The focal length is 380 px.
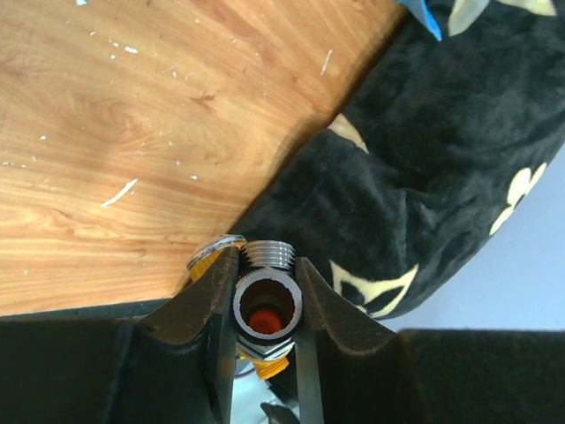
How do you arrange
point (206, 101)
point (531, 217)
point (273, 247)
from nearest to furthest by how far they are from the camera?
point (273, 247) → point (206, 101) → point (531, 217)

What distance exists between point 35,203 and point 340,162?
0.282 metres

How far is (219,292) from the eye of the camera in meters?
0.101

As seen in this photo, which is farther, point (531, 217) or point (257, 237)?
point (531, 217)

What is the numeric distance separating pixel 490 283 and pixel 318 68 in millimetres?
533

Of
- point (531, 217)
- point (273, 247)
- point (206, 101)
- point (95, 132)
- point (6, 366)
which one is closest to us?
point (6, 366)

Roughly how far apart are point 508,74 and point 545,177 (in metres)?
0.357

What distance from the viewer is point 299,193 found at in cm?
41.3

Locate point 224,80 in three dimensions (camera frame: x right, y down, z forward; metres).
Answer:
(-0.048, -0.108, 0.314)

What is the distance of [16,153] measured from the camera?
22.3cm

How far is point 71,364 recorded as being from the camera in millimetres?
32

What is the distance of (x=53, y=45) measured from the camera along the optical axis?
8.25 inches

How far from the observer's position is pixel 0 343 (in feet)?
0.107

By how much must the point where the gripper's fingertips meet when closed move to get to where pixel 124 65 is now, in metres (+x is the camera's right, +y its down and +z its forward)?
(-0.098, -0.116, 0.098)

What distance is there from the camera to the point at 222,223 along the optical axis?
0.408 meters

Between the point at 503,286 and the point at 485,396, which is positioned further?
the point at 503,286

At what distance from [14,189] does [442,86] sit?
40.9 cm

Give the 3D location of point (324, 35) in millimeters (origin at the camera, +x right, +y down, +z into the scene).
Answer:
(41, -174, 378)

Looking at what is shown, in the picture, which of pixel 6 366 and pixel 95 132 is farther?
pixel 95 132

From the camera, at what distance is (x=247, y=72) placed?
32.8cm

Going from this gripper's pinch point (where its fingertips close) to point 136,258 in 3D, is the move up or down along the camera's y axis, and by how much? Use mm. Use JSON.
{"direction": "down", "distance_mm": 22}

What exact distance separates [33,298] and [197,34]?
232 millimetres

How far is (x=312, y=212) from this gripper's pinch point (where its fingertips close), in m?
0.262

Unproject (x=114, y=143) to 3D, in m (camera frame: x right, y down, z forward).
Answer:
(-0.120, -0.049, 0.268)

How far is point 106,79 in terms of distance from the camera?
0.241 metres

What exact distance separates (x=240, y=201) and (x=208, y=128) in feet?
0.349

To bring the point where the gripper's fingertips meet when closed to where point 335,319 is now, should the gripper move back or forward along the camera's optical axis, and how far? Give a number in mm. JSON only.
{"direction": "back", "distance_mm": 64}
